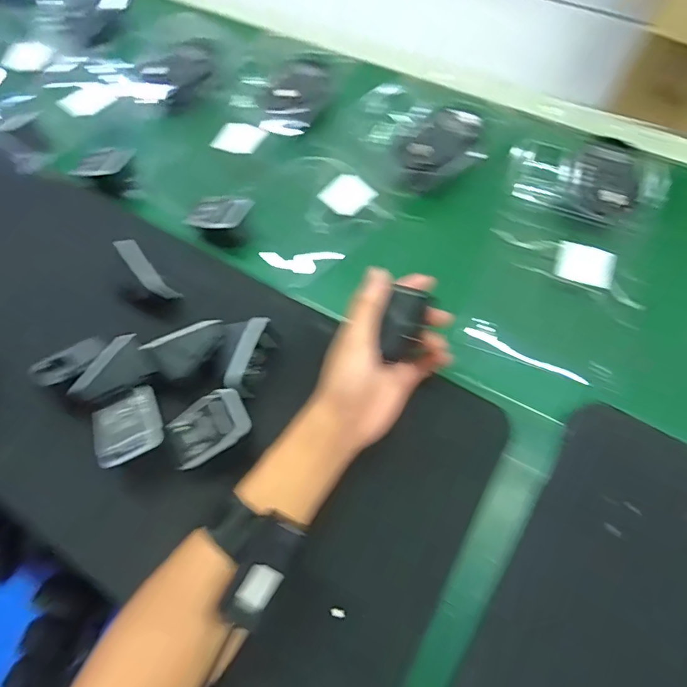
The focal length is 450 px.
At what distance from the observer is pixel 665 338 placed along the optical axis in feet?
2.08

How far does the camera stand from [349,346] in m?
0.35

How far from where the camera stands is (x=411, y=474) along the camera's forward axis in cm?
39.1

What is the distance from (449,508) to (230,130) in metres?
0.47

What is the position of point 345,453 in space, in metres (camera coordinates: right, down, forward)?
(0.002, 0.088, 0.360)

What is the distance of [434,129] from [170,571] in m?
0.52

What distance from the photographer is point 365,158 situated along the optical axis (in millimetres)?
537

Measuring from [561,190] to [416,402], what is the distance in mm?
300

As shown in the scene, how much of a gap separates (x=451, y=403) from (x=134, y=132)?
0.53 metres

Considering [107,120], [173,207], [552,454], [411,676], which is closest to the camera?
[411,676]

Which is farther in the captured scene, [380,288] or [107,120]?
[107,120]

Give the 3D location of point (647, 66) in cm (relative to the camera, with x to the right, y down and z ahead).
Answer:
(38.1, -34.6, 56.6)

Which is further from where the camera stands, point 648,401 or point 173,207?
point 648,401

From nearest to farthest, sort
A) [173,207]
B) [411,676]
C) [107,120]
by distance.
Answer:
[411,676] < [173,207] < [107,120]

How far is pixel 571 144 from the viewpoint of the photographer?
0.52 m

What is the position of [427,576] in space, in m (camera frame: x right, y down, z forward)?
(0.068, 0.188, 0.364)

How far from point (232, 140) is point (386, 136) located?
0.599ft

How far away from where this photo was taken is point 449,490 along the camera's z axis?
388mm

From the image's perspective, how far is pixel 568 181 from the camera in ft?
1.65

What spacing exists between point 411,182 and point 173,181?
282 mm

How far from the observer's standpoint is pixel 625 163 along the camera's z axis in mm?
501

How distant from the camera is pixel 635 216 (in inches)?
18.74

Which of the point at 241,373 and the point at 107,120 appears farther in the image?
the point at 107,120
